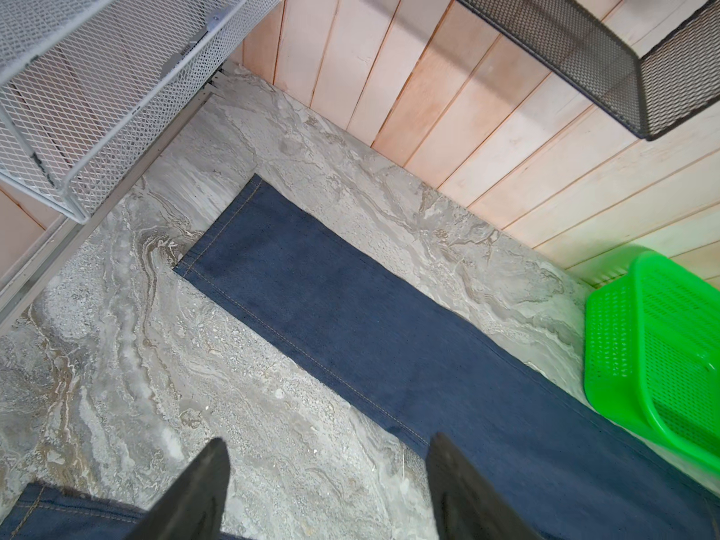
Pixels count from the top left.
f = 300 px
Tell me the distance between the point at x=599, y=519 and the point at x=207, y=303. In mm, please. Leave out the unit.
585

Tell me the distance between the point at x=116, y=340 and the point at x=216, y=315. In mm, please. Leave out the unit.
100

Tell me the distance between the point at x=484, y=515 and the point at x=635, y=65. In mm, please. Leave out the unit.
385

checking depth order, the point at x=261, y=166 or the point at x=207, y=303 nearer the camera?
point at x=207, y=303

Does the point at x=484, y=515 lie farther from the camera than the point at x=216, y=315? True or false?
false

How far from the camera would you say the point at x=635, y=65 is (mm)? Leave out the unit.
301

